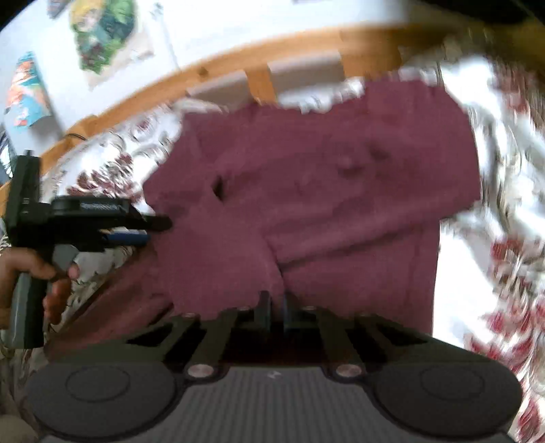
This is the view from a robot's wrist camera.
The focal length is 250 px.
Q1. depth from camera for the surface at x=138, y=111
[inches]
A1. Somewhere near 19 inches.

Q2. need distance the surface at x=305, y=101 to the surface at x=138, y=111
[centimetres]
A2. Just about 39 centimetres.

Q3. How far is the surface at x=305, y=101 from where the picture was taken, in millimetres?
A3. It's about 425 millimetres away.

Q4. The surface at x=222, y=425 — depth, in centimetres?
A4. The depth is 4 centimetres.

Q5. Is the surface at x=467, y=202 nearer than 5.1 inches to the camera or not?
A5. No.

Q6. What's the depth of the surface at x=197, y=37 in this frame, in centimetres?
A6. 42 centimetres or so.

